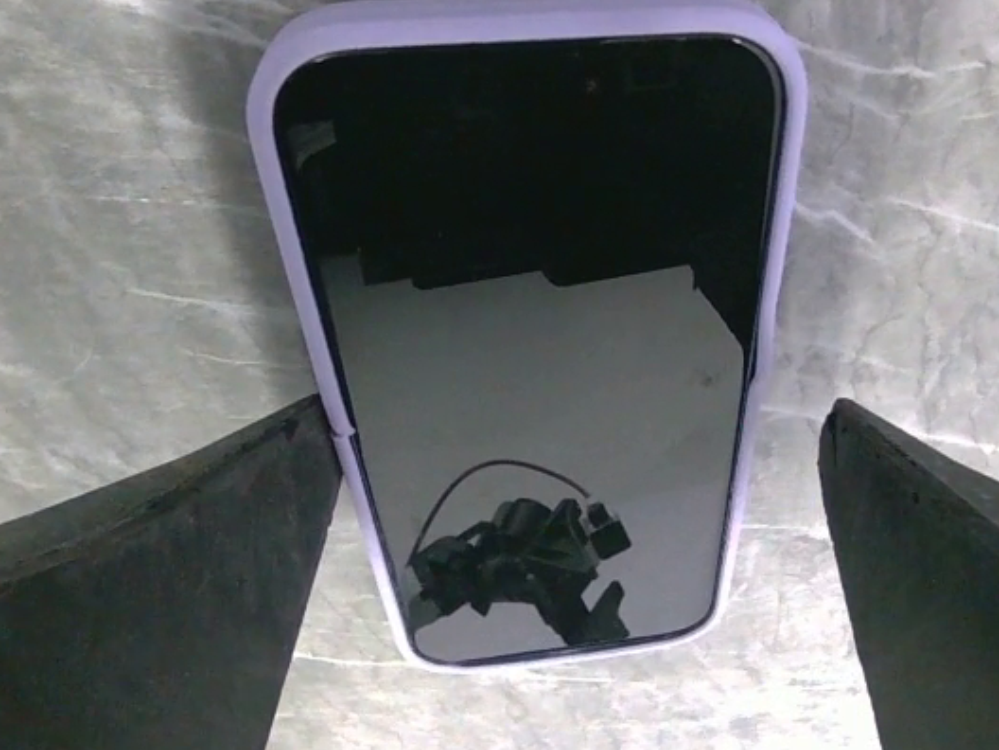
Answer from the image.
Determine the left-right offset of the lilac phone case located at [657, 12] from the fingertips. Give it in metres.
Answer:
0.012 m to the right or so.
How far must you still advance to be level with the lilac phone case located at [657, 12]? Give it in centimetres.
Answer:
I'd say 1.7 cm.
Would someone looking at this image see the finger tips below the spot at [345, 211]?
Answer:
Yes.
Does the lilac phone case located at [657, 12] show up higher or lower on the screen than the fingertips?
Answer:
The lilac phone case located at [657, 12] is higher in the photo.
